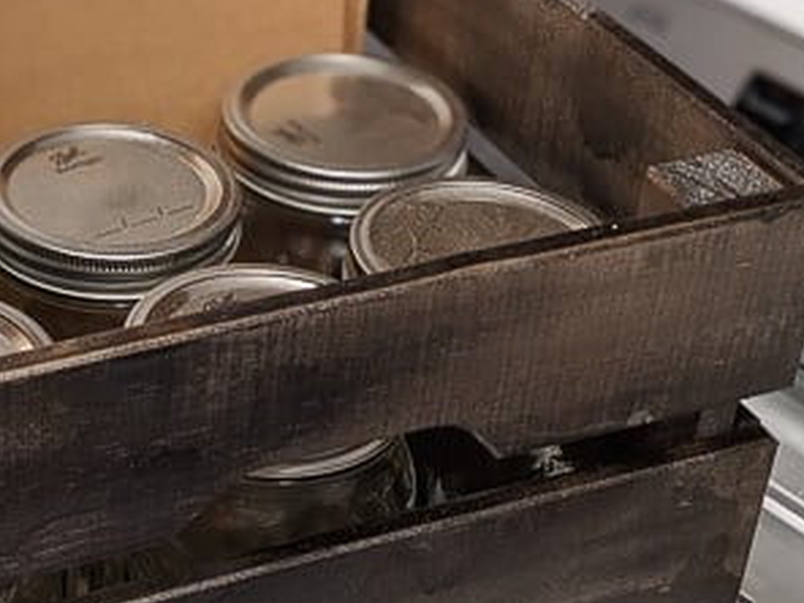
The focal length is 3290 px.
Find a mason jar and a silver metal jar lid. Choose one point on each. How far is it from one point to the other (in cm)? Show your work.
Mason jar: at (463, 234), depth ≈ 111.6 cm
Silver metal jar lid: at (104, 210), depth ≈ 114.5 cm
Offset across the image ≈ 12.2 cm
Depth offset = 114.5 − 111.6 = 2.9 cm
Straight-line distance = √(offset across the image² + depth offset²) = √(12.2² + 2.9²) = 12.5 cm
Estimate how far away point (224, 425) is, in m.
0.992
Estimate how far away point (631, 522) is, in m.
1.072
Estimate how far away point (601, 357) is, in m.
1.040
